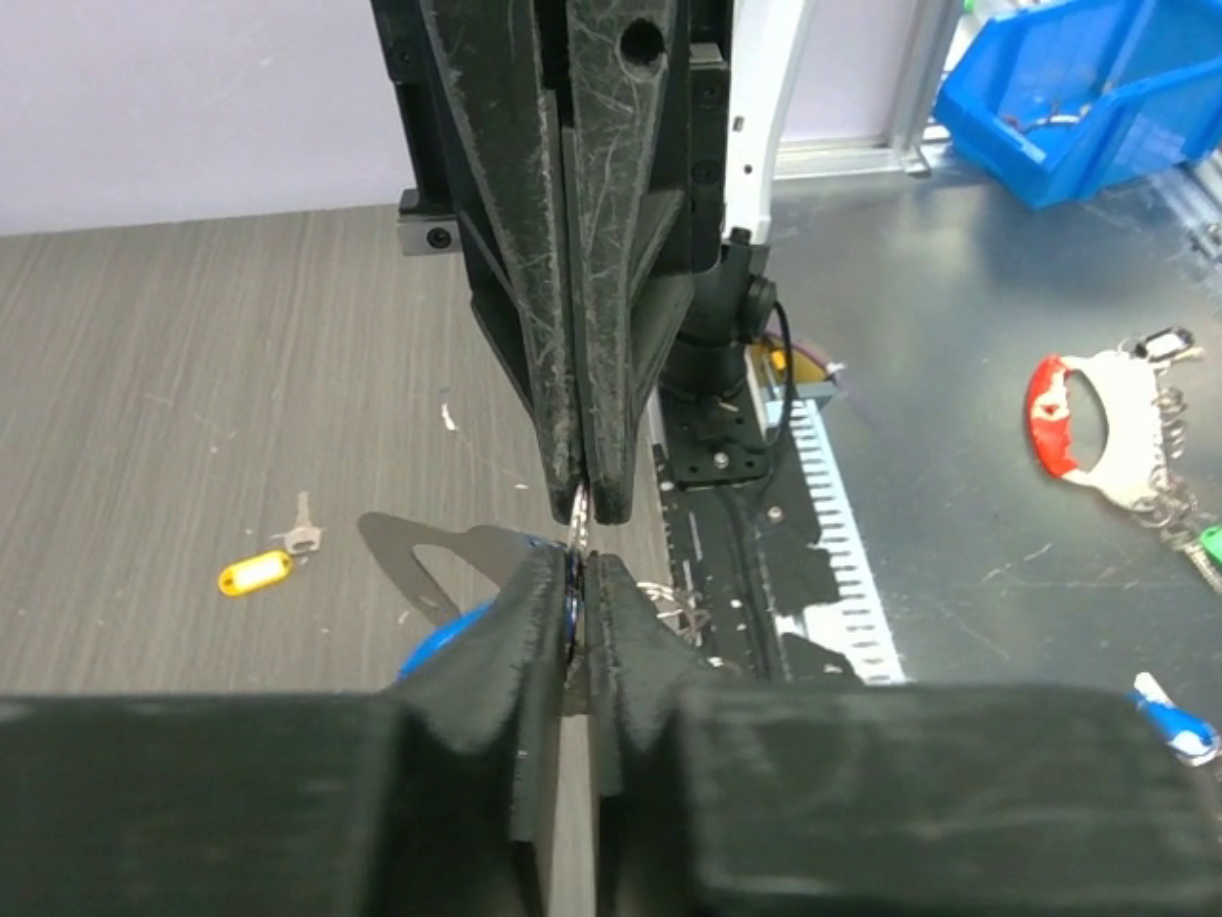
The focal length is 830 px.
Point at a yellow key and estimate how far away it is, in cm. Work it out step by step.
Pixel: (260, 572)
Opposite edges: (218, 586), (290, 560)
Span in the image = √((290 - 218)² + (586 - 560)²) = 77 px
True span ≈ 5.0 cm
Distance from the camera = focal length · true span / span in the image = 830 · 5.0 / 77 = 53.9 cm
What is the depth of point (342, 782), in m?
0.032
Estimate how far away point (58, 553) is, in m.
0.577
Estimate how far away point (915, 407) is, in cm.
62.0
